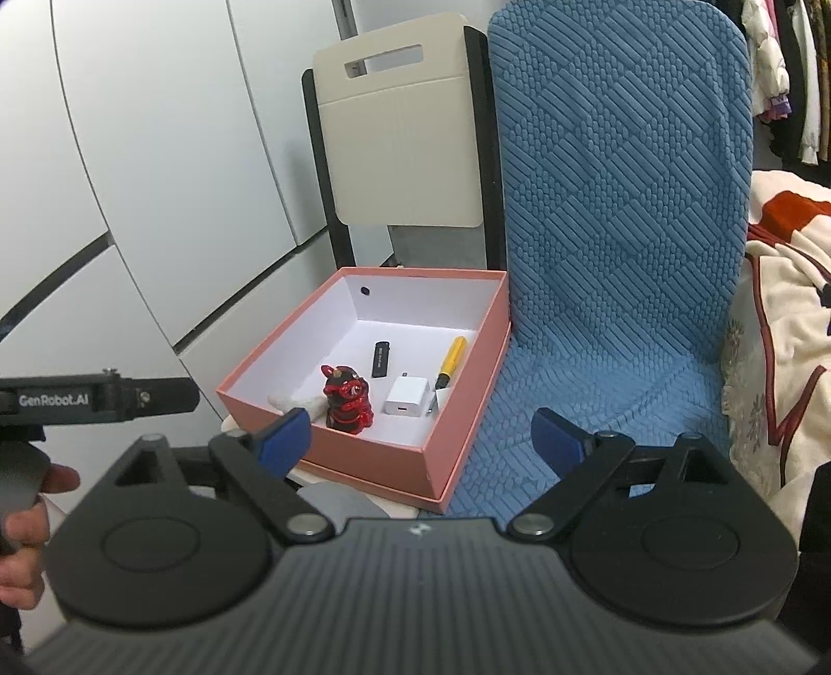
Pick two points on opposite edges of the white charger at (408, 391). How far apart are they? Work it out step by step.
Real span ≈ 5.8 cm
Edge pixels: (405, 415), (410, 376)
Span in pixels = √((410 - 405)² + (415 - 376)²) = 39 px
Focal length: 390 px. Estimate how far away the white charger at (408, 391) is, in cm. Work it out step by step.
Distance = focal length · real span / span in pixels = 390 · 5.8 / 39 = 58.0 cm
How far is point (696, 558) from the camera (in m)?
0.041
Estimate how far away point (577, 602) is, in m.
0.040
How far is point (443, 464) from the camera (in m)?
0.374
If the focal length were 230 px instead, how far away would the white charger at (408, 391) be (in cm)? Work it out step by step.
Distance = focal length · real span / span in pixels = 230 · 5.8 / 39 = 34.2 cm
